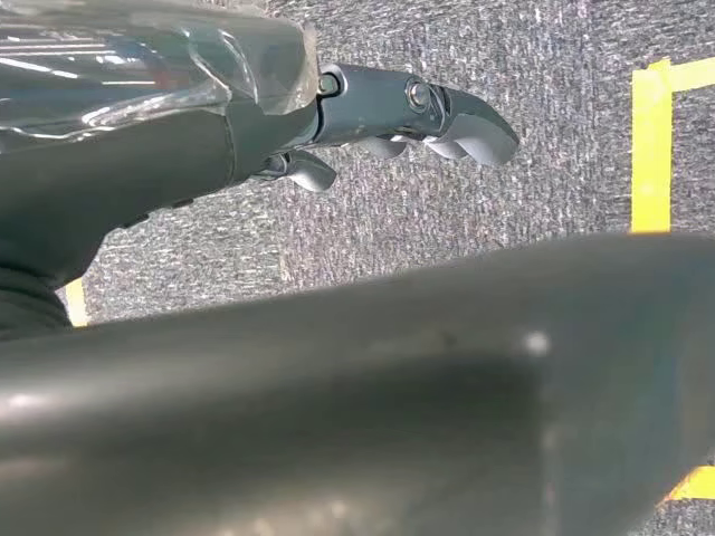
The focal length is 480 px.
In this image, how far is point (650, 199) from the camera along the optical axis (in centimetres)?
50.7

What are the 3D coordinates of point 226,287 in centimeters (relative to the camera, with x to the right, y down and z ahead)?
(-19.4, 2.9, 73.6)

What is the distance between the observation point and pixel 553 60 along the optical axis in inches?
20.88

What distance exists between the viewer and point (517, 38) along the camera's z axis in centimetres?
54.3

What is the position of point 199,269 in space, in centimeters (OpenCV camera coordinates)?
(-23.8, 0.3, 75.1)

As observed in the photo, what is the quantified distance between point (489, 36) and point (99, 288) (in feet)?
2.348

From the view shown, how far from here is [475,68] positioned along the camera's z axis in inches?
22.21

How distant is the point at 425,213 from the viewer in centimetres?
60.7

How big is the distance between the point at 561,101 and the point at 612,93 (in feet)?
0.179

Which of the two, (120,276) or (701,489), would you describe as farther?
(120,276)

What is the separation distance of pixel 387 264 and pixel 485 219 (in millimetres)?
140

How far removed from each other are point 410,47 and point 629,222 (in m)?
0.335

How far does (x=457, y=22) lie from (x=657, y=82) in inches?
9.28

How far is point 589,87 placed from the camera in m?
0.519

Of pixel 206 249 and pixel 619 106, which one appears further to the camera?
pixel 206 249

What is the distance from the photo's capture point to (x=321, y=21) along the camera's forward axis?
634mm

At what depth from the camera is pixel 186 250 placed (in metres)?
0.757

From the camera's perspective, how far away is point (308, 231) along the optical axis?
67.3 cm

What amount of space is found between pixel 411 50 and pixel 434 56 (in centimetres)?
3.0

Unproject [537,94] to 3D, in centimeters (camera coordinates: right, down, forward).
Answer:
(20.9, -20.1, 54.1)
